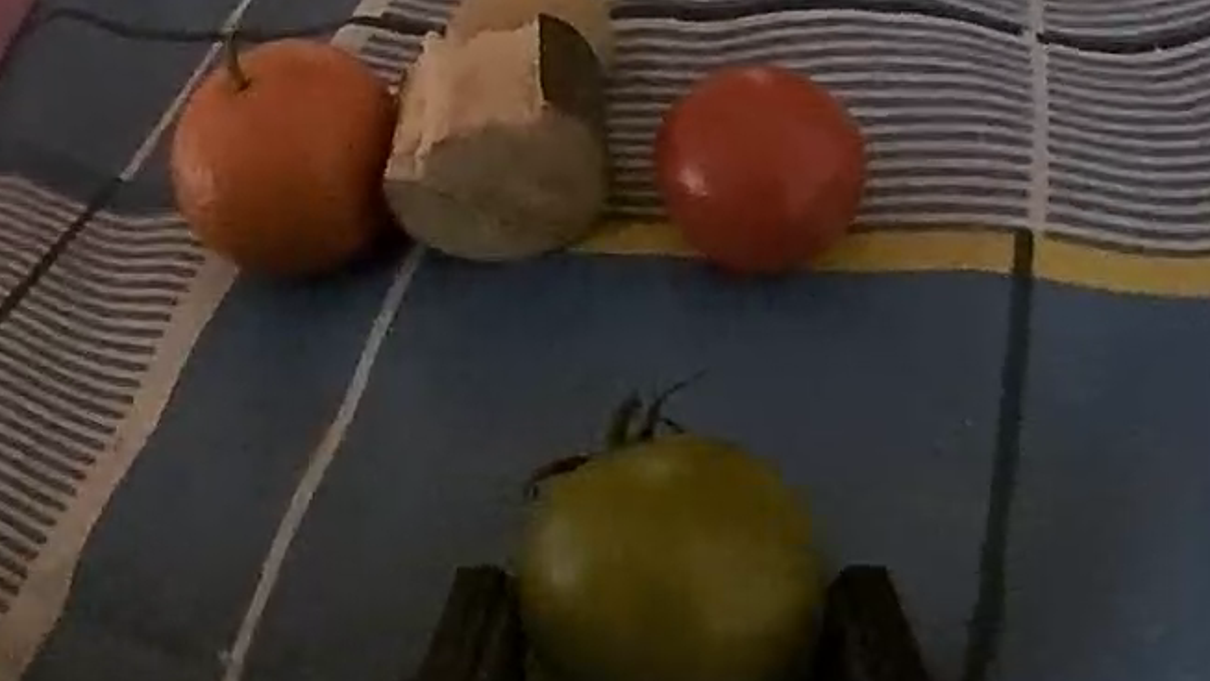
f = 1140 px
1. Which way in the image, up or down, should the robot move the green tomato at [672, 589] to put it at the red tomato at [761, 167]?
up
2. Looking at the picture, is the cut pale chunk down or up from the green tomato at [672, 589]? Just say which.
up
3. In the frame, is the cut pale chunk to the right or to the left of the red tomato at [761, 167]?
left
4. With fingers that open to 12 mm, is the cut pale chunk too wide for the gripper to close around it?
yes
5. Okay, so there's the cut pale chunk. Is the green tomato at [672, 589] farther from the camera than that, or closer?
closer
